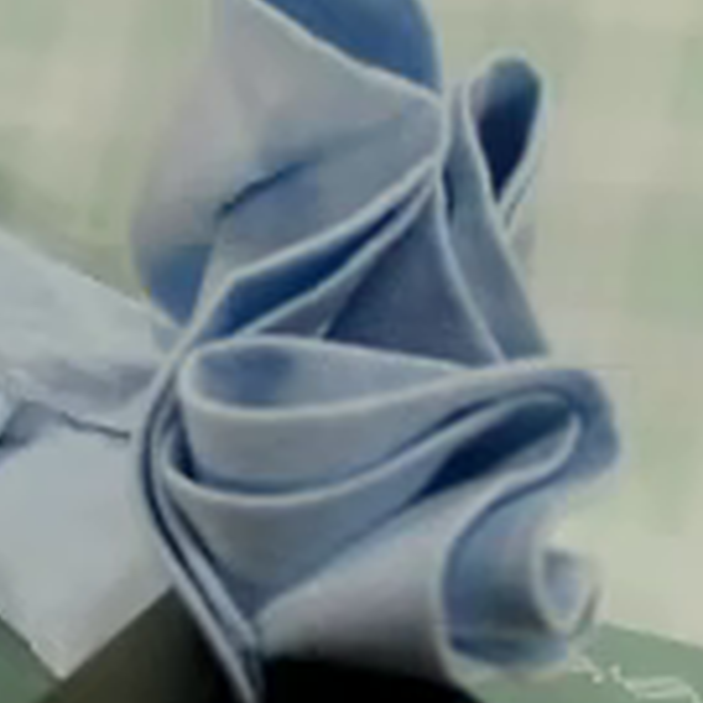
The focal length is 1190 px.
> Estimate the camera's range to point (591, 200).
(a) 11.4 cm (b) 23.4 cm (c) 48.2 cm
c
> Estimate the camera's range to point (643, 132).
(a) 48.2 cm (b) 69.6 cm
a
> How far is point (512, 54) from me, looking through this camera?
(a) 73.7 cm (b) 33.8 cm (c) 22.8 cm (d) 49.9 cm
d
> Let me check the distance from point (684, 101) to point (643, 132).
1.9 cm
> Point (148, 648) is it farther from camera than point (85, 49)?
(a) No (b) Yes
a
> what is distance of point (684, 101) to the camera
(a) 48.0 cm (b) 95.4 cm
a
> Measure how far point (591, 200) and point (85, 49) are from each other.
(a) 37.8 cm (b) 24.1 cm (c) 15.3 cm
b
